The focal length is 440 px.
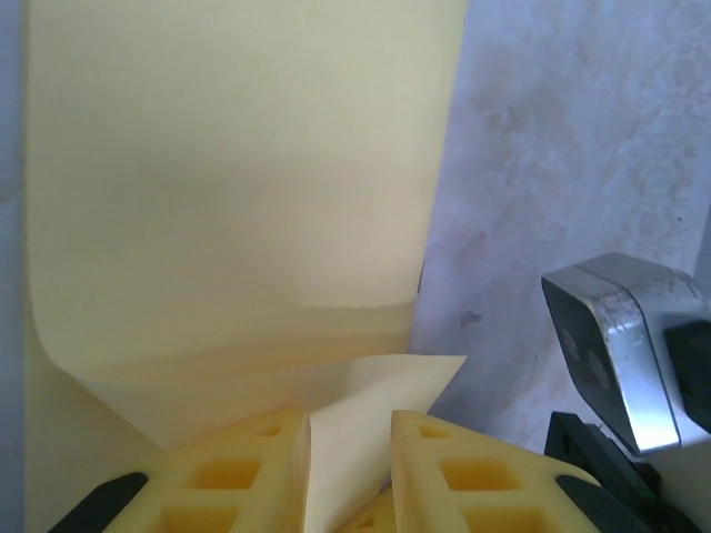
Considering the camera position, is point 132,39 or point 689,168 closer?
point 132,39

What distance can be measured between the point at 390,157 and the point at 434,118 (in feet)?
0.068

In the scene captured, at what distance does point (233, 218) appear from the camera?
0.289ft

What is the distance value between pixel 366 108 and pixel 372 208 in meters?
0.025

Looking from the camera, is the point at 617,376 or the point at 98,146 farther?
the point at 617,376

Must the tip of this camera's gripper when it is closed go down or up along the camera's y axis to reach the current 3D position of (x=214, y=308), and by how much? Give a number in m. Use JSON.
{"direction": "up", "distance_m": 0.026}

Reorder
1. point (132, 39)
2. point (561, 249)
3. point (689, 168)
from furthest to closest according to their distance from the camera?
point (689, 168) > point (561, 249) > point (132, 39)

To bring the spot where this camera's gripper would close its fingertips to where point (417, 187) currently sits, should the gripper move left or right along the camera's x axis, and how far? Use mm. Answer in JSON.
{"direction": "right", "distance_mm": 19}

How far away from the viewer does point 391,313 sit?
0.421 feet

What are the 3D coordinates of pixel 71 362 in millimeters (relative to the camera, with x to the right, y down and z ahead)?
(-47, 16, 73)

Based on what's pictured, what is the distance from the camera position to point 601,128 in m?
0.207

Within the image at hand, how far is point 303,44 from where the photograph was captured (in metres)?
0.090

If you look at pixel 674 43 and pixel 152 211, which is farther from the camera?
pixel 674 43

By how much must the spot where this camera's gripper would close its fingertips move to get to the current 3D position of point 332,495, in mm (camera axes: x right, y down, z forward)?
(-5, 22, 16)

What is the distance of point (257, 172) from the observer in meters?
0.089

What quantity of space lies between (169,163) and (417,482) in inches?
2.61

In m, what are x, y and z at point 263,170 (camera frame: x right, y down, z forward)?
(-0.017, -0.021, 0.090)

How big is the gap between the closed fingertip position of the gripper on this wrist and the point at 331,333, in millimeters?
27

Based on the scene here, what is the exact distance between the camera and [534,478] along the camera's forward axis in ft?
0.205

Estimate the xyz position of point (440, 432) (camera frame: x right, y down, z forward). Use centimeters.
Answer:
(1.7, 2.9, 7.9)

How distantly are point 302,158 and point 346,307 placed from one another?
40 mm

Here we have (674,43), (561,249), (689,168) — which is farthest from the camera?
(689,168)

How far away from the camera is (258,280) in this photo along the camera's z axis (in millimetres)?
95

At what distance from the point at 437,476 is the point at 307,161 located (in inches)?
2.66

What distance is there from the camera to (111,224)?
73 mm

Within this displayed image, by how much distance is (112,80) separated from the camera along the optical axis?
0.226ft

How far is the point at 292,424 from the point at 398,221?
0.064 metres
